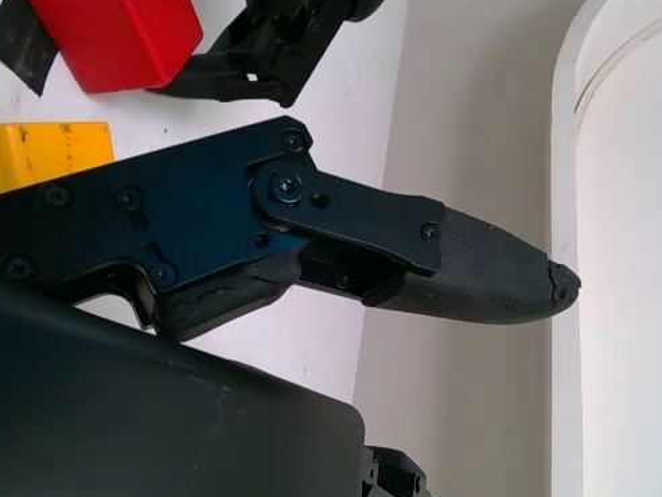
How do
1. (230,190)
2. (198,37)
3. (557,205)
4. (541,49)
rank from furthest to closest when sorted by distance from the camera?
(541,49)
(557,205)
(198,37)
(230,190)

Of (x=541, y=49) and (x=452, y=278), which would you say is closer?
(x=452, y=278)

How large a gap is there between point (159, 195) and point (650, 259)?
100.7cm

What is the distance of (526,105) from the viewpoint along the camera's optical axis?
1.061 meters

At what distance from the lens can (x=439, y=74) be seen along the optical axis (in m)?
1.137

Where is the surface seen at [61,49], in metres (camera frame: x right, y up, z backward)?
(-0.119, 0.087, -0.234)

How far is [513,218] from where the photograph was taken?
40.04 inches

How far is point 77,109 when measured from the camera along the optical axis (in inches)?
9.72

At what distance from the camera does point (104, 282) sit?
0.081 meters

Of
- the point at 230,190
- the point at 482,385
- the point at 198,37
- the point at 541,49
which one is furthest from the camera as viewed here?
the point at 541,49

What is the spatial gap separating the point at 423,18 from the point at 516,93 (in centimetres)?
27.4

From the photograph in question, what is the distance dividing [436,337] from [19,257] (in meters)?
0.978

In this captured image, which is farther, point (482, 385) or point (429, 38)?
point (429, 38)

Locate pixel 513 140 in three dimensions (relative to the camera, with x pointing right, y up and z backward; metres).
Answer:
(0.358, 0.211, -1.053)

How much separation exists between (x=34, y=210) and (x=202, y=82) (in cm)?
21.0

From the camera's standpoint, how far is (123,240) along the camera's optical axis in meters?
0.078

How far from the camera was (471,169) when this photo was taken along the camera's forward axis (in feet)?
3.507

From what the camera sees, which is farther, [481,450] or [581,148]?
[581,148]

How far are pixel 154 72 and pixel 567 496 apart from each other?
72.2 cm

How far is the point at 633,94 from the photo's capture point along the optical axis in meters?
1.032

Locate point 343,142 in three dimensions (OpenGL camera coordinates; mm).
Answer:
(15, 126, -639)

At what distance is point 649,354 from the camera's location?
853 mm
